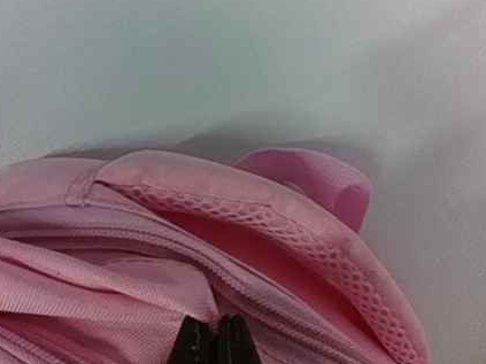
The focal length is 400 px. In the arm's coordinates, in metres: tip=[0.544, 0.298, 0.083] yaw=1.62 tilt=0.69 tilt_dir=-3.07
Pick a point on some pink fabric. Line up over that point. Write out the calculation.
Pink fabric: at (45, 285)
Going straight down, the gripper lands at: (231, 328)
Gap right in the picture: about -0.047 m
Gap up in the picture: about 0.011 m
Picture right, in the arm's axes = (cos(yaw), sin(yaw)) = (cos(1.62), sin(1.62)) = (-0.049, 0.999)
Picture up, in the arm's axes = (-sin(yaw), cos(yaw)) = (-0.999, -0.049)
Move = gap right * picture right + gap up * picture up = -0.047 * (-0.049, 0.999) + 0.011 * (-0.999, -0.049) = (-0.009, -0.047) m
Goal = tip + move = (0.544, 0.298) + (-0.009, -0.047) = (0.535, 0.251) m
Length of the move = sqrt((-0.009)^2 + (-0.047)^2) = 0.048 m
Lined up before the move (within 0.02 m)? 0.048 >= 0.02, so no
